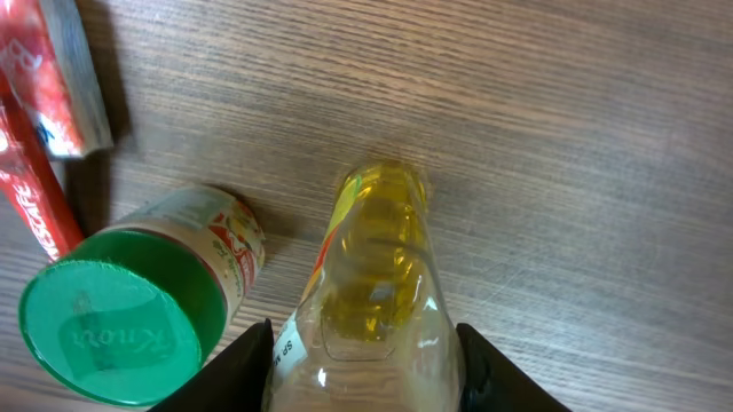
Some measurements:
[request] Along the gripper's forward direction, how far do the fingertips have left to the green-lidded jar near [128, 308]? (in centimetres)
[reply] Ignoring sideways offset, the green-lidded jar near [128, 308] is ahead of the fingertips along the tool axis by 2.8 cm.
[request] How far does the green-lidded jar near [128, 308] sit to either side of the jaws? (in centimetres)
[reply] The lateral move that lines the hand up with the green-lidded jar near [128, 308] is 8.0 cm to the left.
